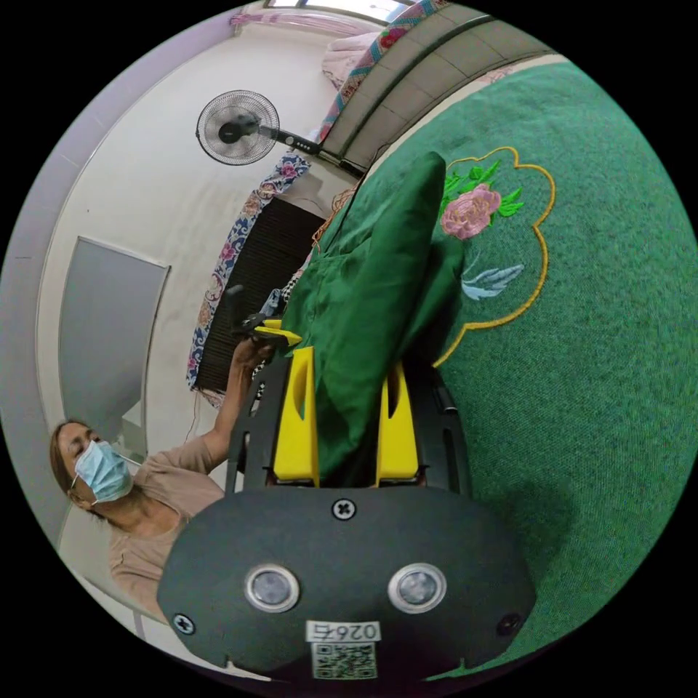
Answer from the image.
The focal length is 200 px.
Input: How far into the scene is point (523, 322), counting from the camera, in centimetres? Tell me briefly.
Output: From where the picture was taken, point (523, 322) is about 7.4 cm away.
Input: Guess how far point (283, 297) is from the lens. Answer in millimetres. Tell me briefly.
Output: Relative to the camera, point (283, 297) sits at a depth of 760 mm.
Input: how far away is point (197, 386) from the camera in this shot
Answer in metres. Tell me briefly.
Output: The camera is separated from point (197, 386) by 1.237 m.
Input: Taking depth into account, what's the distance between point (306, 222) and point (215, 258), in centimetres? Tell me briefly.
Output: Point (306, 222) and point (215, 258) sit about 68.0 cm from each other.
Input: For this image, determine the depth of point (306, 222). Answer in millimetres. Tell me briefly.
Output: The estimated depth of point (306, 222) from the camera is 1182 mm.
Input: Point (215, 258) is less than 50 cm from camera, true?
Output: no
